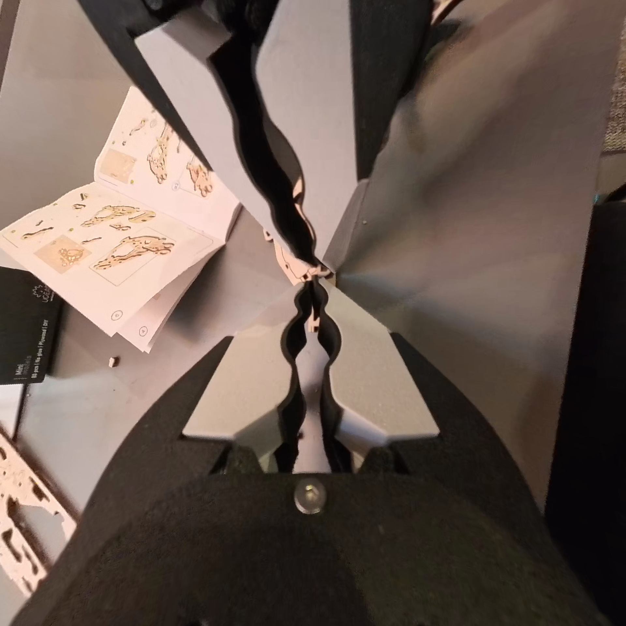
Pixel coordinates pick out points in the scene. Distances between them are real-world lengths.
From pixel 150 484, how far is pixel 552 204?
177 millimetres

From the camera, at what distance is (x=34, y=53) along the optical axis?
296 mm

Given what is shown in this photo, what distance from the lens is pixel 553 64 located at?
0.123 meters

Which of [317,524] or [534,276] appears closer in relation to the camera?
[317,524]

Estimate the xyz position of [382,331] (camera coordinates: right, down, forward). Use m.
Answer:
(0.026, 0.007, 0.097)

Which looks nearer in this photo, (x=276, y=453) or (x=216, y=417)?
(x=216, y=417)

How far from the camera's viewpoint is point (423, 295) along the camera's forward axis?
13.4 centimetres

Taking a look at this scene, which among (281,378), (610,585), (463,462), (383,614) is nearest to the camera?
(383,614)

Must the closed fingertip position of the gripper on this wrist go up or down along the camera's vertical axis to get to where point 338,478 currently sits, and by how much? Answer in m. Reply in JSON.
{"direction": "down", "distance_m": 0.048}

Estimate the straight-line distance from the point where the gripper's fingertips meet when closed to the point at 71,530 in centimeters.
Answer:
26.9

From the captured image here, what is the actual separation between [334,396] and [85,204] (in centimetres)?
25.9

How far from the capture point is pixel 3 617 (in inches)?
9.19

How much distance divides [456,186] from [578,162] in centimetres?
4.8

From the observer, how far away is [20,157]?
28.9cm

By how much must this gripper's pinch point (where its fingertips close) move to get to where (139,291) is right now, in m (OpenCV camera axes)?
(-0.103, 0.003, 0.004)

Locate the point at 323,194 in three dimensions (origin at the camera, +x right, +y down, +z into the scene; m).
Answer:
(0.004, -0.041, 0.090)

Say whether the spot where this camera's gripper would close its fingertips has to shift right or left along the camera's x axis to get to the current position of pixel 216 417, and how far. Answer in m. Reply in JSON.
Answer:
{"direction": "left", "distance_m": 0.025}

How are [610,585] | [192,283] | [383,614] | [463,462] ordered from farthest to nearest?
[192,283]
[610,585]
[463,462]
[383,614]

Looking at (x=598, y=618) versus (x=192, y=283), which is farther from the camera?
(x=192, y=283)

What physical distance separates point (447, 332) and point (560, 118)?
0.109 metres

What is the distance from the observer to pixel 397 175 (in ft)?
0.472

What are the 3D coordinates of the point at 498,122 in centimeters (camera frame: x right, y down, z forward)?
(9.1, -9.3, 12.9)

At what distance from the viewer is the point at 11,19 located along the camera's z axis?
0.322 meters

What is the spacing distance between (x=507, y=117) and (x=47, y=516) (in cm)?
42.8

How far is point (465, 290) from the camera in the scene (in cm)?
12.8

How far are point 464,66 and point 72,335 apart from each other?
340mm

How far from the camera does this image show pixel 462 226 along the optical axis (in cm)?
13.1
